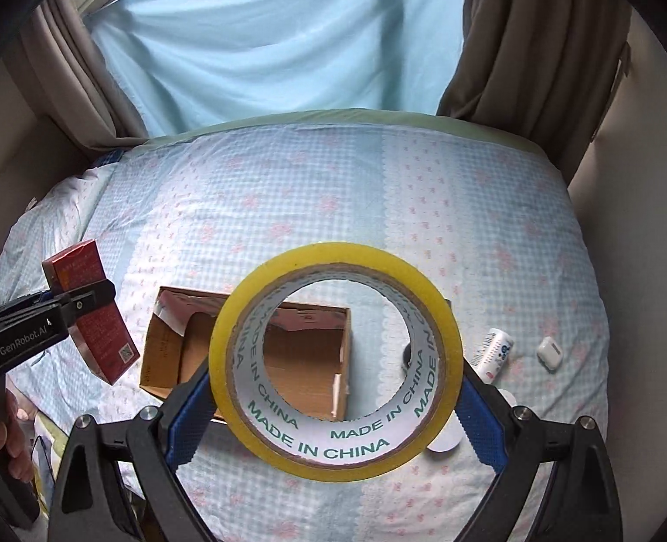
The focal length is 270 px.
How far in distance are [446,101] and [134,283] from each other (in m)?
0.973

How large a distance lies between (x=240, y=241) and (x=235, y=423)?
461 mm

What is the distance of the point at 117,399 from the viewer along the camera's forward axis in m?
0.385

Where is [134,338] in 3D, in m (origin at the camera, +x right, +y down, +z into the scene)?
(-0.427, 0.139, 0.445)

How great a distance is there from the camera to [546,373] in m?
0.332

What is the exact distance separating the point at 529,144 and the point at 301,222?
69.4 centimetres

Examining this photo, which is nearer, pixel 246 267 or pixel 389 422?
pixel 389 422

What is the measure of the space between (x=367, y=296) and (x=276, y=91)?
0.831m

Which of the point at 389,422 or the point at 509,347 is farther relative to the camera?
the point at 509,347

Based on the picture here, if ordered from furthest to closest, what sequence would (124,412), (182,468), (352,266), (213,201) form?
1. (213,201)
2. (124,412)
3. (182,468)
4. (352,266)

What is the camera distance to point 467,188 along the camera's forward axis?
504 millimetres

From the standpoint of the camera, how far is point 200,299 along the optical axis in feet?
1.237

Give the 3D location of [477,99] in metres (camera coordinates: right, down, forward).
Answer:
(0.397, -0.482, 0.551)

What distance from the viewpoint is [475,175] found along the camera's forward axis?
0.517 meters

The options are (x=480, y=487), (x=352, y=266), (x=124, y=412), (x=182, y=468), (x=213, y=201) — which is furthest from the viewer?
(x=213, y=201)

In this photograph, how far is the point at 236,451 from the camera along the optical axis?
1.125ft

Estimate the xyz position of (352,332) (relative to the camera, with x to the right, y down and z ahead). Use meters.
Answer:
(0.030, 0.097, 0.419)

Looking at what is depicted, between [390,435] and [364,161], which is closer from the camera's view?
[390,435]

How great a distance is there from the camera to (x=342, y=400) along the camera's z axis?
0.296m

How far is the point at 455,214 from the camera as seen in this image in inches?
18.94

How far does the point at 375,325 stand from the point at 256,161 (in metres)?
0.475

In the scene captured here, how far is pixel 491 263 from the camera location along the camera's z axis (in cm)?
43.2
